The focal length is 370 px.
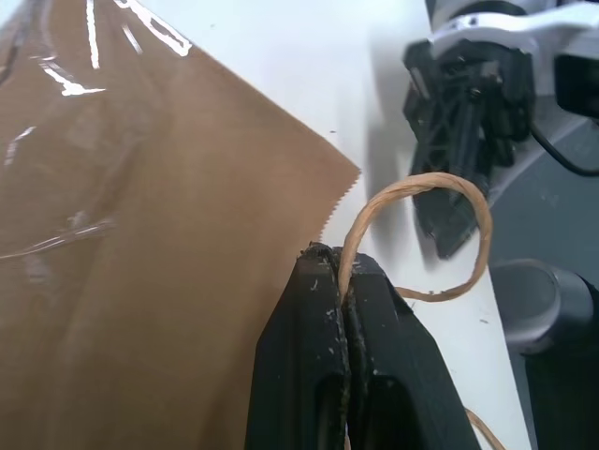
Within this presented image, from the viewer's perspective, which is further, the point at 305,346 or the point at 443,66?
the point at 443,66

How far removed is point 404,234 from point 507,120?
2.83 inches

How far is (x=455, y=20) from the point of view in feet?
0.60

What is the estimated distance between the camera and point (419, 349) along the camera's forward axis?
6.3 centimetres

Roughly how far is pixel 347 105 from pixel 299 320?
0.574 feet

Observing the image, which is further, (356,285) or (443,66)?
(443,66)

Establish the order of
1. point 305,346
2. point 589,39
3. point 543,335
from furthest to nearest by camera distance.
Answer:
point 543,335 > point 589,39 > point 305,346

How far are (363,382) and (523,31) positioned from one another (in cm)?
17.9

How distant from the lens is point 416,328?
0.218 ft

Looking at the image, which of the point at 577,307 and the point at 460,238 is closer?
the point at 460,238

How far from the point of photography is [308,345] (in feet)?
0.20

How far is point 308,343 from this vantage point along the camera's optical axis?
0.06 metres

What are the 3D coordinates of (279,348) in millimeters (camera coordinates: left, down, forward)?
(3, 21, 64)

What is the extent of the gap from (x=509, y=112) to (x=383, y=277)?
0.457 feet

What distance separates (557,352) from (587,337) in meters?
0.03

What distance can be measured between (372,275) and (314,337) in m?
0.02

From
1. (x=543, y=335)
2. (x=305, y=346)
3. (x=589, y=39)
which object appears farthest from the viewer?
(x=543, y=335)

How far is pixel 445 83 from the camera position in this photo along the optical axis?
6.95 inches

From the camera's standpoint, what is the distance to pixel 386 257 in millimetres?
173

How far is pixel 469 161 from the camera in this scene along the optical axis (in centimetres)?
16.7

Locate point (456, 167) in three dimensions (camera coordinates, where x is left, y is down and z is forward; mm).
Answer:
(-71, -27, 165)

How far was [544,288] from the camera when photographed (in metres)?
0.34

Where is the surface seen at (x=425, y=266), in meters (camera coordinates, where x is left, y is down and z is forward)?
(-0.062, 0.019, 0.183)
